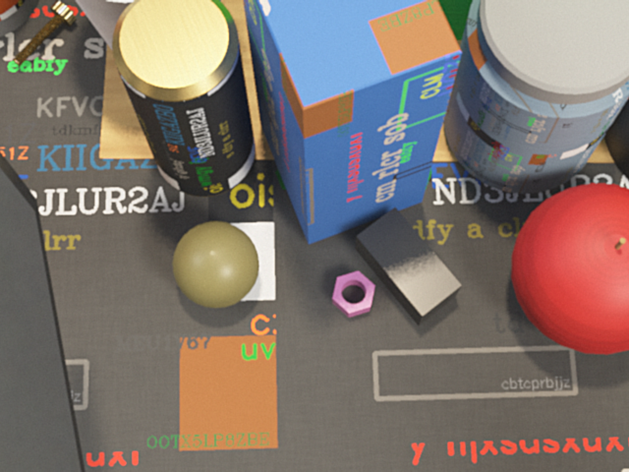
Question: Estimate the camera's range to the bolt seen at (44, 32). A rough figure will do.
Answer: roughly 612 mm

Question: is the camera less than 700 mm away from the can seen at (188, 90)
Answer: yep

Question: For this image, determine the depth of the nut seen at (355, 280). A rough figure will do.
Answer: roughly 573 mm

